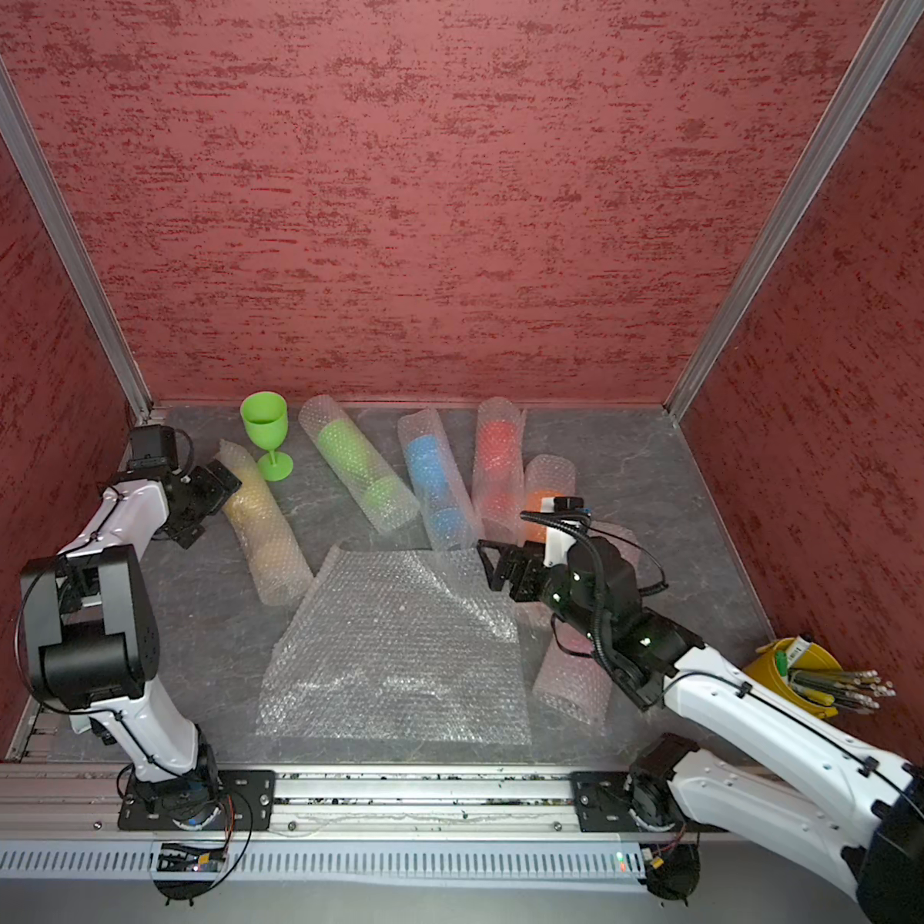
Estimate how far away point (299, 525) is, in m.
1.042
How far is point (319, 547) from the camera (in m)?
1.008
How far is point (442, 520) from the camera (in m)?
0.957
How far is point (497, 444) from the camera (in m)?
1.057
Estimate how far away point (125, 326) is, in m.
1.113
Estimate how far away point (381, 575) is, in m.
0.967
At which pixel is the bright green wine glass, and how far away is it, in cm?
(266, 414), 106.7 cm
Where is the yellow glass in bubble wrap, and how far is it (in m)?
(279, 560), 0.896 m
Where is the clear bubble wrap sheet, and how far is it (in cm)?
(376, 631), 90.6 cm
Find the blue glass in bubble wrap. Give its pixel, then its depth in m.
(446, 505), 0.976 m
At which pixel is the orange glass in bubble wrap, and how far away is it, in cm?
(548, 477), 100.7 cm
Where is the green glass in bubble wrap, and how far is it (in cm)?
(383, 500), 98.4 cm
